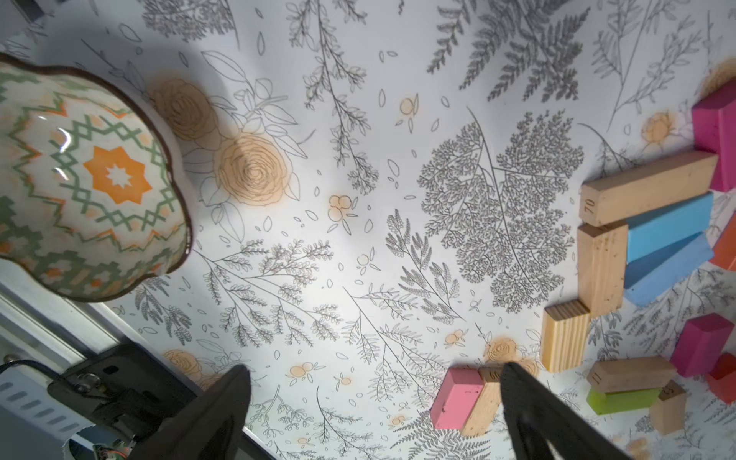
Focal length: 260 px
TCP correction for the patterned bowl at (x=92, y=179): left 14cm, up 5cm
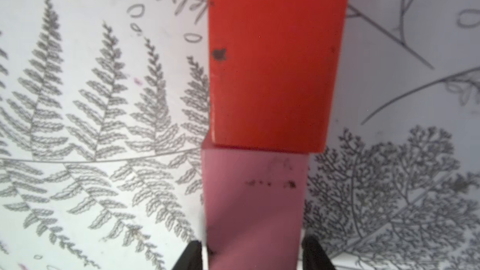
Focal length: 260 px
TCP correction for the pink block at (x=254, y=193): right 0cm, up 3cm
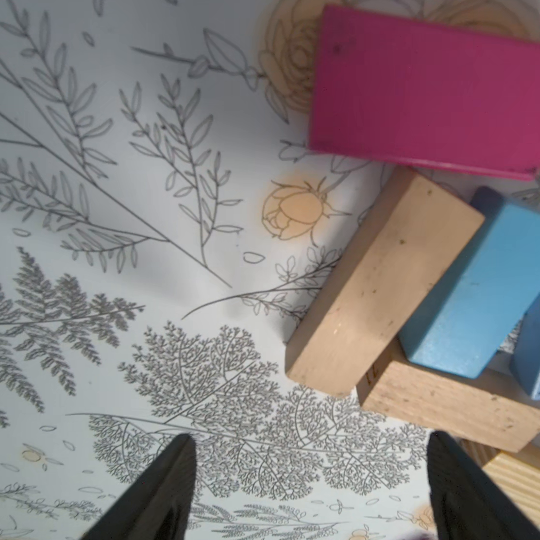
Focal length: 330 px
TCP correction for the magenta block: right 3cm, up 9cm
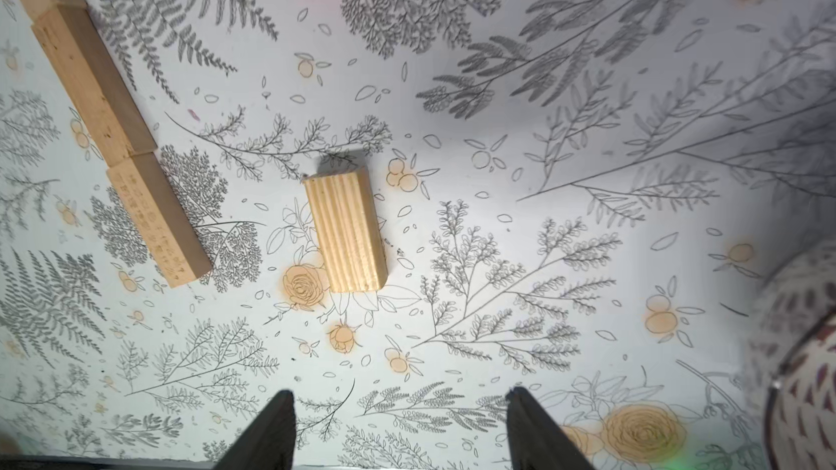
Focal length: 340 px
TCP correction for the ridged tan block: left 3cm, up 0cm
